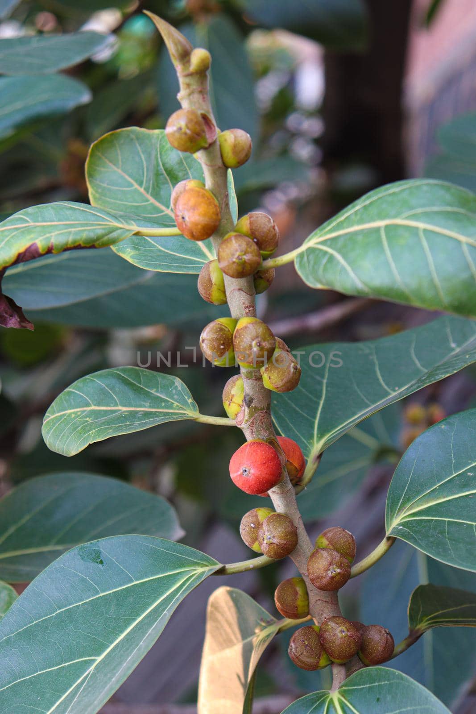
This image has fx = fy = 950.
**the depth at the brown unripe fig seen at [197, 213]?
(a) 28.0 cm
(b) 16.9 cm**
a

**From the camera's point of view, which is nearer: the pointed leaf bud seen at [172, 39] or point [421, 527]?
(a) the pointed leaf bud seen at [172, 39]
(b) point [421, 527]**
a

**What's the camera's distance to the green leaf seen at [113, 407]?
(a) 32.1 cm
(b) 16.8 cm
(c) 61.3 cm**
a

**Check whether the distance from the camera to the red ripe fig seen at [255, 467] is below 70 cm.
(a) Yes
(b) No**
a

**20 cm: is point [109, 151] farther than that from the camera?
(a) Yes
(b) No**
a

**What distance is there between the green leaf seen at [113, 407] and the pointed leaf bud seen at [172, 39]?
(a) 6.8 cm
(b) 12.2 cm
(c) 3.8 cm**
b

